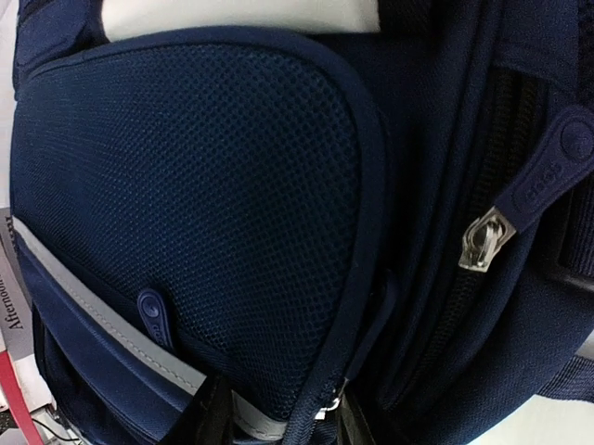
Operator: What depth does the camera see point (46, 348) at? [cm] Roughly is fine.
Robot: approximately 17 cm
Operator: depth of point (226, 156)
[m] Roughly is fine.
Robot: approximately 0.08 m
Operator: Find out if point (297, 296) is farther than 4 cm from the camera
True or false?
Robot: true
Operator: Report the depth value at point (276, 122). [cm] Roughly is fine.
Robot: approximately 7 cm
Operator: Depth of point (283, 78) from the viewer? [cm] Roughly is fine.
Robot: approximately 7 cm
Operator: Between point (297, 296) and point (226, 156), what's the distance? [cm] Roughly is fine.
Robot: approximately 4 cm
